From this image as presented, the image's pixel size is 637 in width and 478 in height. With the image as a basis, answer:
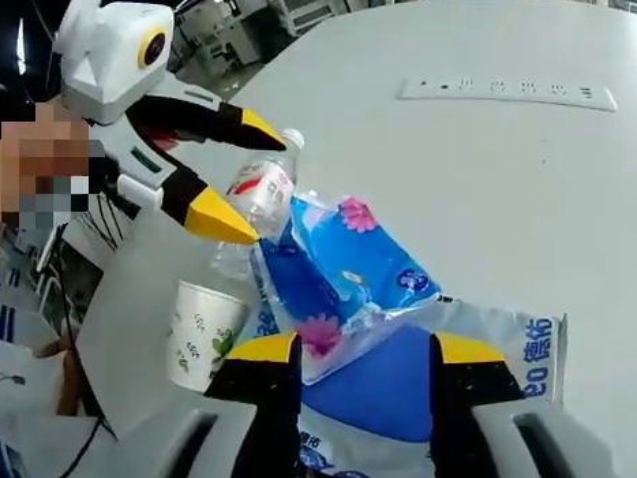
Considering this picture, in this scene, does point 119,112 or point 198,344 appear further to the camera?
point 198,344

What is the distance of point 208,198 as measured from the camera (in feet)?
0.516

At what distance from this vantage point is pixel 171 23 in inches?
4.98

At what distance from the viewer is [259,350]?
0.097 m

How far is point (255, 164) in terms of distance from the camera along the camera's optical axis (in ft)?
0.910

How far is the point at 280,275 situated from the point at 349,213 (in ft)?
0.270

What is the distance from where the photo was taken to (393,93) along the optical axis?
0.344 meters

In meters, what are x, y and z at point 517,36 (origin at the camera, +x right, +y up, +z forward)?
(0.338, 0.349, 0.315)

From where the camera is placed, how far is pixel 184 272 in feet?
1.071

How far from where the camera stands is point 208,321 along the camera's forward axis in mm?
198

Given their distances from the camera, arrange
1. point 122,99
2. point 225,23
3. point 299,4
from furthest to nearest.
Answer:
point 225,23 → point 299,4 → point 122,99

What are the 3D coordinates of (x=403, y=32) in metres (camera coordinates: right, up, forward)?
(0.167, 0.434, 0.472)

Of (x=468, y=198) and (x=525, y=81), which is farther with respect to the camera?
(x=525, y=81)

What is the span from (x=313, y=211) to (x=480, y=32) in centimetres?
47.7

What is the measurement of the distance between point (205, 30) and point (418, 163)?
16.833 feet

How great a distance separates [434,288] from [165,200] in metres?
0.163

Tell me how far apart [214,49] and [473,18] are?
14.840ft

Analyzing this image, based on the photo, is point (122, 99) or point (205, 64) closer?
point (122, 99)

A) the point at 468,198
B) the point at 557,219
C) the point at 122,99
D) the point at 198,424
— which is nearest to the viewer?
the point at 198,424

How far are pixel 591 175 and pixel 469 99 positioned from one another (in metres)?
0.174

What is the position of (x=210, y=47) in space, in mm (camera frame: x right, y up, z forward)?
(-1847, 2957, 3618)

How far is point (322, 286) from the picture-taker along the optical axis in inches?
6.91

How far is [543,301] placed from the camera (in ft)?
0.479
